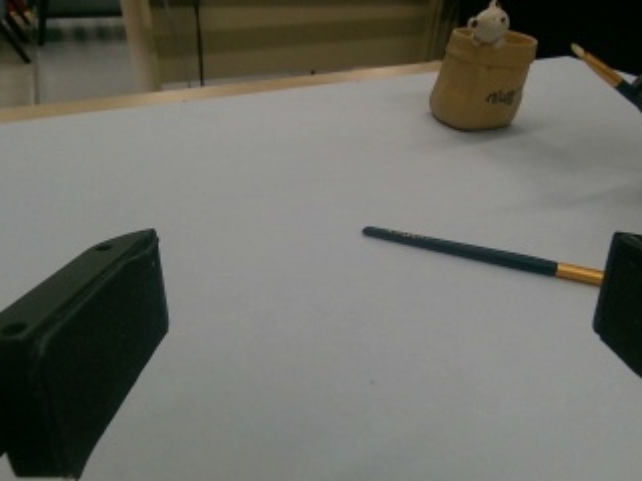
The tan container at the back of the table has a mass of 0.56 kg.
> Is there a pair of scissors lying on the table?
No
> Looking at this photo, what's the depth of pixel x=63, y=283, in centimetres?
6.8
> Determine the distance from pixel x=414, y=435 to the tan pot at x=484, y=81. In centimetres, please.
31.9
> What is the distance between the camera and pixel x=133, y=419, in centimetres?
16.2
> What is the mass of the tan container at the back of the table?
0.56 kg
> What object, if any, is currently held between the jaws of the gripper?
Nothing
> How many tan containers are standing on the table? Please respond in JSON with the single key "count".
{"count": 1}
